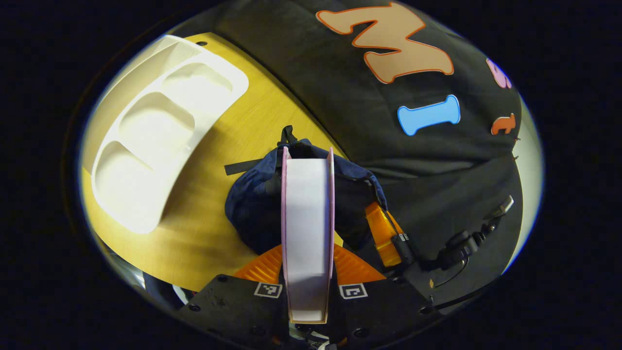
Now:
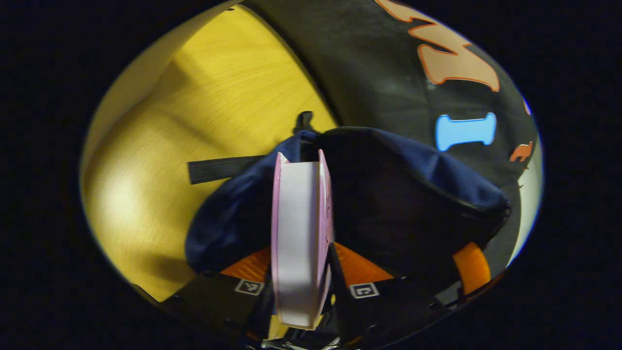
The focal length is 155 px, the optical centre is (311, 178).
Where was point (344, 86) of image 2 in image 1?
[318, 100]
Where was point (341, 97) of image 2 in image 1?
[318, 108]
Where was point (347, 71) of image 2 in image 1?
[316, 89]
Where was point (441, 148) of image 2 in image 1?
[409, 133]
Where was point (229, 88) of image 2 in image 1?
[240, 126]
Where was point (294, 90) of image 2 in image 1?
[281, 112]
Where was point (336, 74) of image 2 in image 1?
[310, 92]
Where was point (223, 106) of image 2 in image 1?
[241, 139]
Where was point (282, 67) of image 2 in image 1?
[268, 96]
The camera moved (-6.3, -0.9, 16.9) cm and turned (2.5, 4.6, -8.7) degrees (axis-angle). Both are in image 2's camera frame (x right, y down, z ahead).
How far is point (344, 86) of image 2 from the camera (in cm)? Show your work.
Match in image 1: (318, 100)
Lens distortion: too large to triangulate
Depth: about 36.0 cm
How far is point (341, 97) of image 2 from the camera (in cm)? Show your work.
Match in image 1: (318, 108)
Lens distortion: too large to triangulate
Depth: about 40.0 cm
